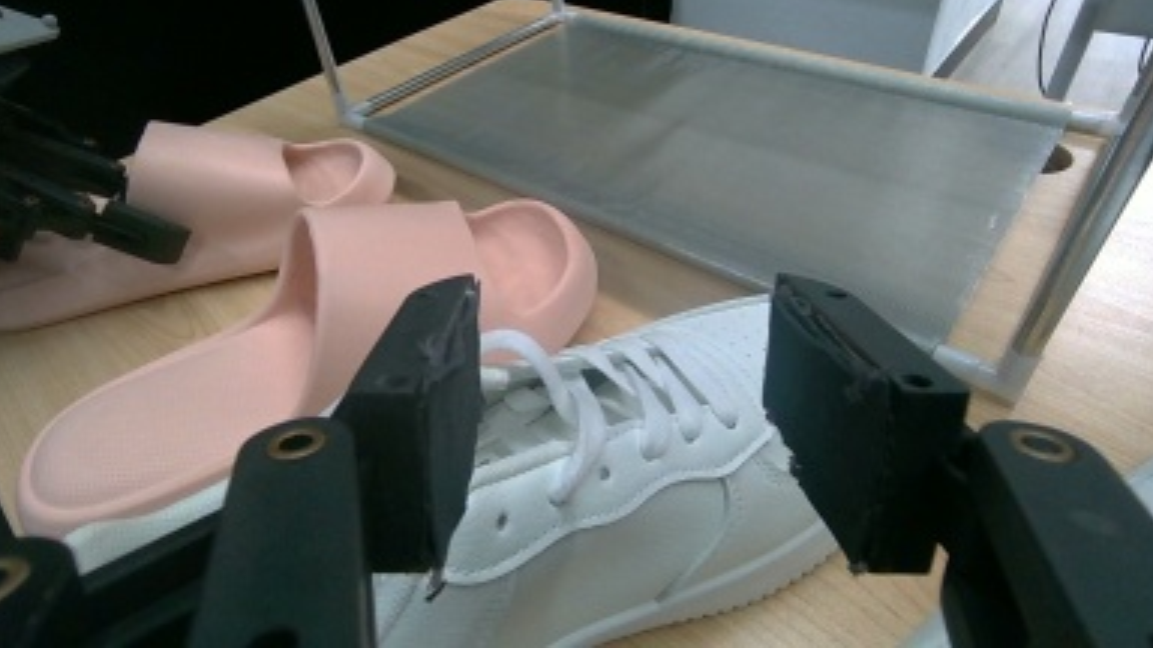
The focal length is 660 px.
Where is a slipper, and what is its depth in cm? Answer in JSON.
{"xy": [133, 451], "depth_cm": 25.5}
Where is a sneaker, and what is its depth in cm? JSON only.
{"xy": [638, 526], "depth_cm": 17.1}
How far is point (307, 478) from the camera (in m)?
0.063
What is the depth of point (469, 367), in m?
0.093
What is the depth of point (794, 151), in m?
0.428
